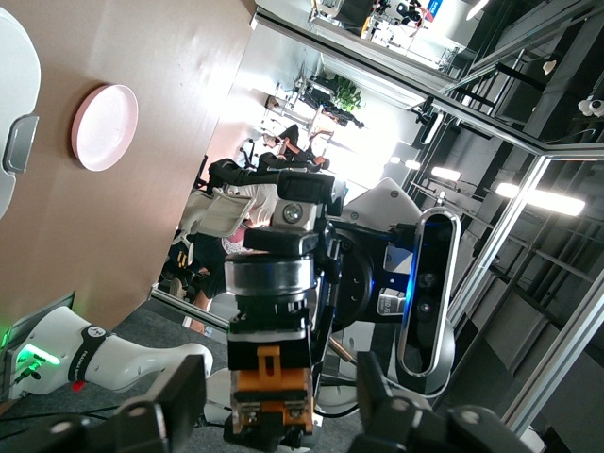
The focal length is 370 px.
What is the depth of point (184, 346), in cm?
94.1
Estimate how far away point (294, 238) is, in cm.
15.8
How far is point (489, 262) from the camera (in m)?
1.345
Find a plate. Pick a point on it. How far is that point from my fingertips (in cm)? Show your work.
Where the fingertips would meet: at (282, 368), depth: about 16.4 cm
Plate: at (106, 120), depth: about 75.0 cm
Ahead = object depth - fingertip depth = 75.0 - 16.4 = 58.6 cm
Right of the fingertips: about -40.1 cm
Down from the fingertips: about -29.0 cm
Distance = sqrt(ahead^2 + right^2 + down^2) = sqrt(58.6^2 + (-40.1)^2 + (-29.0)^2) = 76.7 cm
